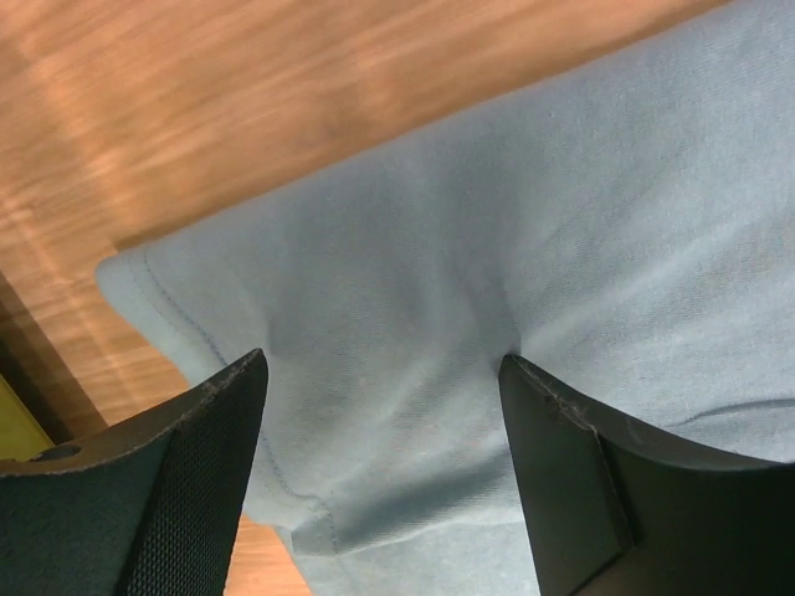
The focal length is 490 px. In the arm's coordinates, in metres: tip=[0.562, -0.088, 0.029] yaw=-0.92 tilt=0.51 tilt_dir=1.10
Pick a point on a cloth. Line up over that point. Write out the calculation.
Cloth: at (410, 348)
Where the gripper would land: (392, 350)
Gap right in the picture ≈ 0.006 m
Gap up in the picture ≈ 0.002 m
Picture right, in the arm's axes = (cos(yaw), sin(yaw)) = (cos(-0.92), sin(-0.92)) = (0.606, -0.796)
Picture up, in the arm's axes = (-sin(yaw), cos(yaw)) = (0.796, 0.606)
Move = gap right * picture right + gap up * picture up = 0.006 * (0.606, -0.796) + 0.002 * (0.796, 0.606) = (0.005, -0.004) m
New position = tip + move = (0.562, -0.088) + (0.005, -0.004) = (0.567, -0.092) m
Length of the move = sqrt(0.005^2 + (-0.004)^2) = 0.006 m
Lined up before the move (within 0.02 m)? 0.006 < 0.02, so yes
